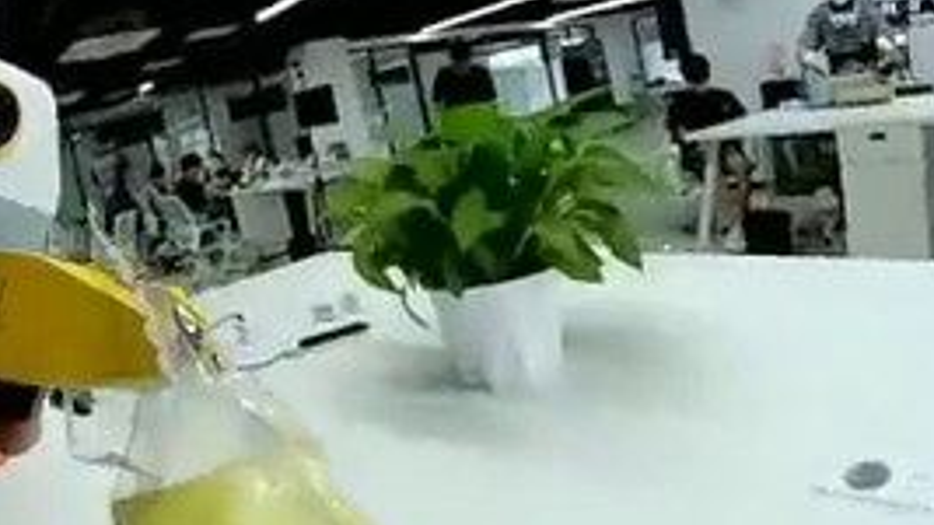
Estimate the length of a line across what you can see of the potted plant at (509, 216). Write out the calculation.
Actual size ≈ 30.1 cm
Edges: (432, 297), (614, 109)
Size in pixels = √((614 - 432)² + (297 - 109)²) = 262 px
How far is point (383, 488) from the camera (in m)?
0.67
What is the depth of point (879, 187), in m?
2.58
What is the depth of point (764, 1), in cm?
486.7
